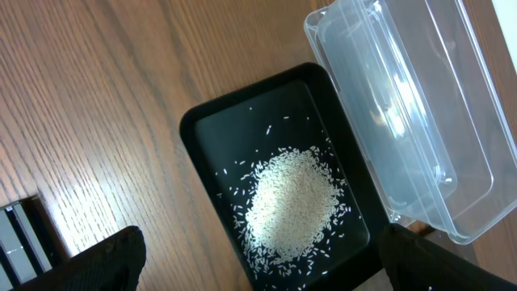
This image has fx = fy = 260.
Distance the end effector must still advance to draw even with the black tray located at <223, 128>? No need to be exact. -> 22 centimeters
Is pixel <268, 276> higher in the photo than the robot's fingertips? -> no
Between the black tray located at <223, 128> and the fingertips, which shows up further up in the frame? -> the black tray located at <223, 128>
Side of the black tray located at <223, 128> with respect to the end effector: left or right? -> left
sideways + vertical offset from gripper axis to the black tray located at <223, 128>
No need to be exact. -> 4 centimeters to the left, then 5 centimeters down
